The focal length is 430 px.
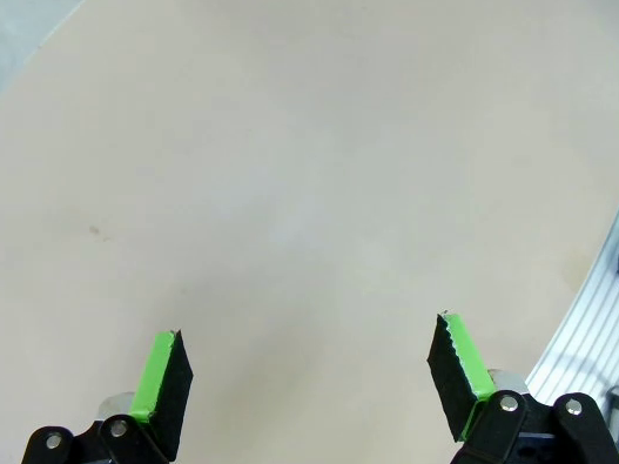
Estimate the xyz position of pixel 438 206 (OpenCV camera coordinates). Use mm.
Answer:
(123, -24, 393)

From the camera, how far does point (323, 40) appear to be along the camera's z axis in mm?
382

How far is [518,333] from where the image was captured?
40.4cm

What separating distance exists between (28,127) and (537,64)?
55.1cm

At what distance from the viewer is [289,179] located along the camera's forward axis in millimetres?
369

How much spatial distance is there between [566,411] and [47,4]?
1.67m

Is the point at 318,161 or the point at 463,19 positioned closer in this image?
the point at 318,161

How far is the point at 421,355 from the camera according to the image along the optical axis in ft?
1.26

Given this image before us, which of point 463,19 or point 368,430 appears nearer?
point 368,430

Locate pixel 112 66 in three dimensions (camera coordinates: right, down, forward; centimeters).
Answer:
(-18.2, -15.4, 34.5)

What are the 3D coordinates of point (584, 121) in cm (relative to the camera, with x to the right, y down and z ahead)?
(34.1, -13.4, 43.7)

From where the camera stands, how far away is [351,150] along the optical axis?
14.98 inches

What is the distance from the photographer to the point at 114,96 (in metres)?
0.34

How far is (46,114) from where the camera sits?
0.33 metres

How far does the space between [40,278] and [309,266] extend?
0.24 m

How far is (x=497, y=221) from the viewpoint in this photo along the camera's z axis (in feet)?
1.33

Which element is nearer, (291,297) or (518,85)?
(291,297)

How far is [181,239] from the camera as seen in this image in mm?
350

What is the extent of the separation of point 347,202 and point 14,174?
310 mm

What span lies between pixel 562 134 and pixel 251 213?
1.195 feet

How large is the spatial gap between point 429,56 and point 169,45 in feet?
0.84
